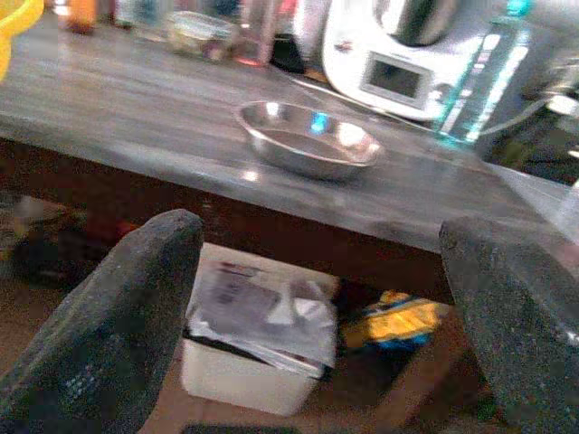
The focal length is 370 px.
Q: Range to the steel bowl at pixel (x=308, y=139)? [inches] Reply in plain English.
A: The estimated depth of the steel bowl at pixel (x=308, y=139) from the camera is 16.0 in.
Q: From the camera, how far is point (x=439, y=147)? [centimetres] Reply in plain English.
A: Along the camera's viewing axis, point (x=439, y=147) is 60.1 cm out.
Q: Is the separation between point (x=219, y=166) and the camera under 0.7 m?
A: Yep.
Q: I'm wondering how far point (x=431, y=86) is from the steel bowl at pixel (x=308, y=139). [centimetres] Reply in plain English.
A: The straight-line distance between the steel bowl at pixel (x=308, y=139) and point (x=431, y=86) is 37.7 cm.
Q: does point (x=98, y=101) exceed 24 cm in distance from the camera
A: Yep.
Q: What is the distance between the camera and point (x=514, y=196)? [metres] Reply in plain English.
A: The estimated depth of point (x=514, y=196) from the camera is 0.474 m.
